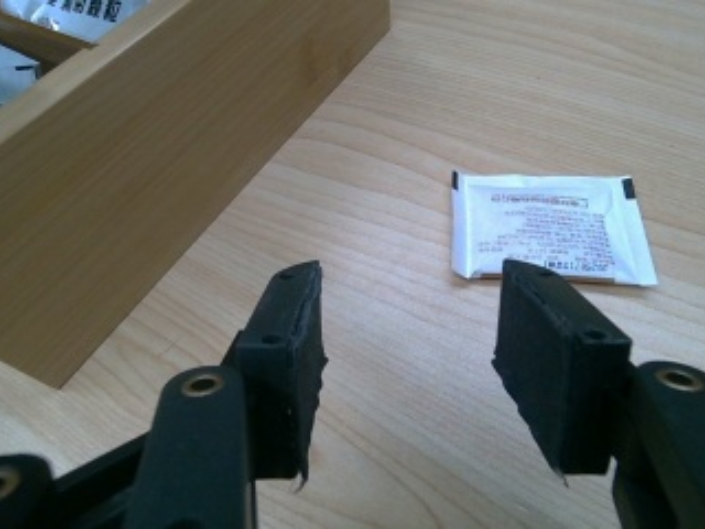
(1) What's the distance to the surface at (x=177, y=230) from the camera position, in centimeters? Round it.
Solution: Looks like 18cm.
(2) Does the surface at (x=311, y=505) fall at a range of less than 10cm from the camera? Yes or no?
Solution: No
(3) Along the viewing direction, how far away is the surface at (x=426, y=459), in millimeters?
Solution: Roughly 136mm.
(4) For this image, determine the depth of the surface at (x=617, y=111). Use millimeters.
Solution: The camera is 204mm from the surface at (x=617, y=111).
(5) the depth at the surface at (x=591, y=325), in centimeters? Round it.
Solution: Somewhere near 7cm.
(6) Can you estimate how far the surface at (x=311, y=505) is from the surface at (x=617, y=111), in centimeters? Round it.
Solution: Just about 20cm.
